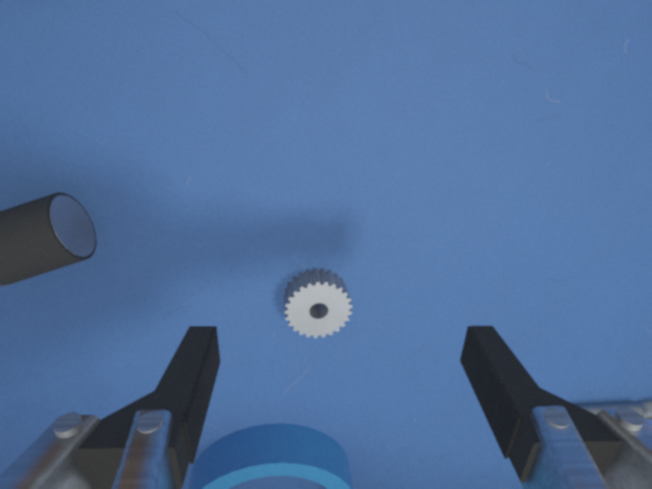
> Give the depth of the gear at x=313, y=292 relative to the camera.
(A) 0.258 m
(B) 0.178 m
B
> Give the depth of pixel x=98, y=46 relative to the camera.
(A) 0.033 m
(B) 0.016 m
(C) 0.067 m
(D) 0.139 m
D
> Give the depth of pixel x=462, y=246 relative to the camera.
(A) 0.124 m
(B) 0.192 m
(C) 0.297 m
B
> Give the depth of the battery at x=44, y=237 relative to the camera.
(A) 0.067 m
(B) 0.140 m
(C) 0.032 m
B
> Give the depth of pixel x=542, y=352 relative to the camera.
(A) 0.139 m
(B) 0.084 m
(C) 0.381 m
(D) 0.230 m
D
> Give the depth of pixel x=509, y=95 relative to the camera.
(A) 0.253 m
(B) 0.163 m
B
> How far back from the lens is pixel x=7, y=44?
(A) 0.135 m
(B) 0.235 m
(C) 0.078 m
A
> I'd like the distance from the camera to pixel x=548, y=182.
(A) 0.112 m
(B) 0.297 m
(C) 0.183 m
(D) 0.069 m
C
